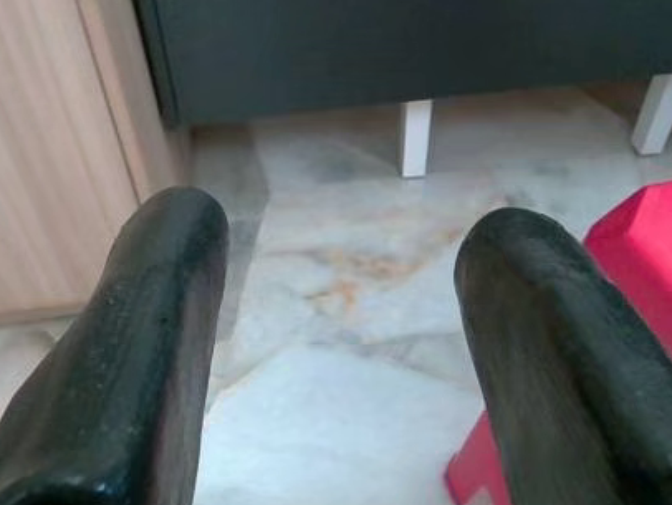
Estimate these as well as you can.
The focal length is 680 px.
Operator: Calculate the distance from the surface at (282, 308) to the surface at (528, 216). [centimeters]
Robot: Looks like 83.8 centimeters.
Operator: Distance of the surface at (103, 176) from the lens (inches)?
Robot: Maybe 26.7 inches.
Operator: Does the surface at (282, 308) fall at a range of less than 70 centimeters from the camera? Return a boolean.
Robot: False
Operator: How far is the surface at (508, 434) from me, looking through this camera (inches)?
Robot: Its depth is about 3.5 inches.
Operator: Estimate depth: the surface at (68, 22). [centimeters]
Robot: Depth: 54.8 centimeters.
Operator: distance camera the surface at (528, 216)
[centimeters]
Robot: 10.1 centimeters from the camera.
